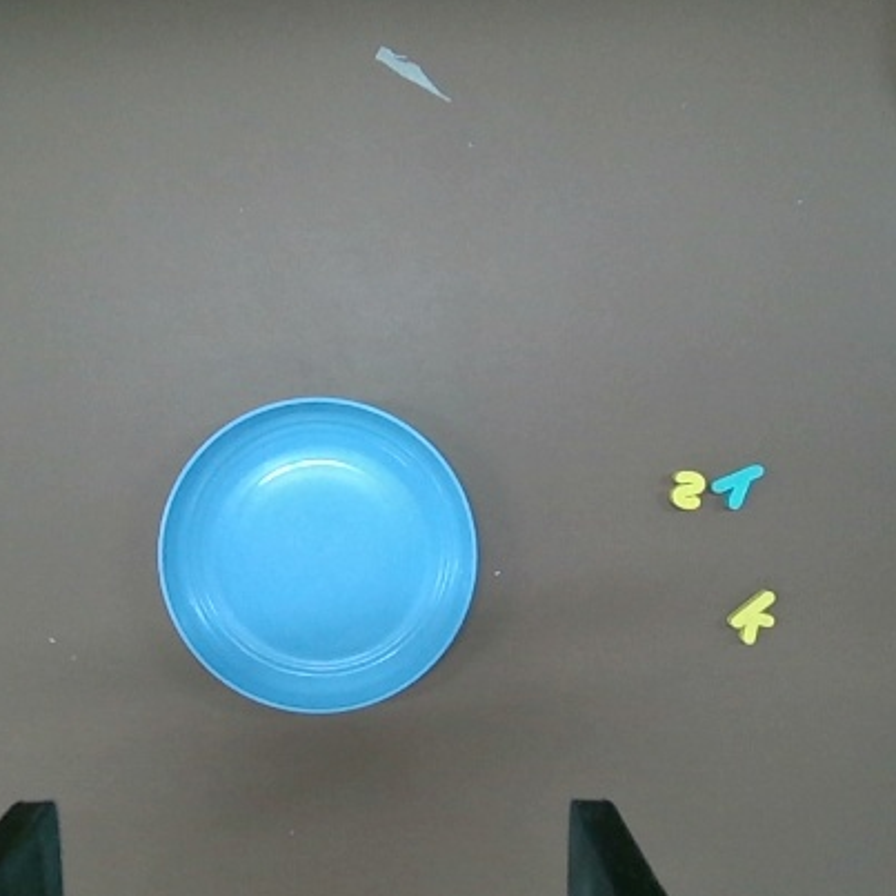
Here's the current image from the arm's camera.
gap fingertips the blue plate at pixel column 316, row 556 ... 389 mm.
